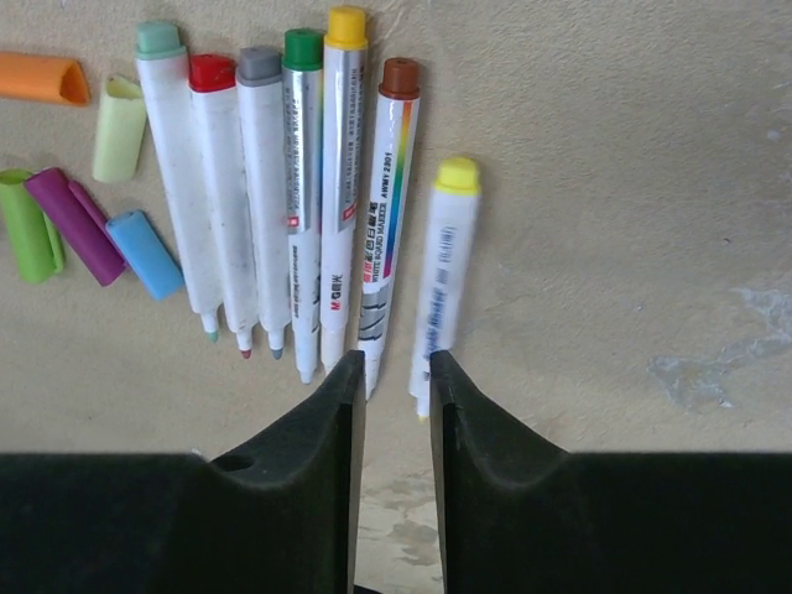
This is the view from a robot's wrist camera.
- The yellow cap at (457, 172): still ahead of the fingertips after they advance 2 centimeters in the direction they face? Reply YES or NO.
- YES.
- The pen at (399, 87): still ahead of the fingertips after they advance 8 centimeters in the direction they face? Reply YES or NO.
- NO.
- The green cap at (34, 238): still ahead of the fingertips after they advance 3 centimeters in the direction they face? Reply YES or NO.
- YES.
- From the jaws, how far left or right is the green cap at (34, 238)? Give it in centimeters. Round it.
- 13 centimeters left.
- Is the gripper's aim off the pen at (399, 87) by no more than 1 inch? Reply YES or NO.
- NO.
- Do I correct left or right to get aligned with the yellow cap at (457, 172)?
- Right.
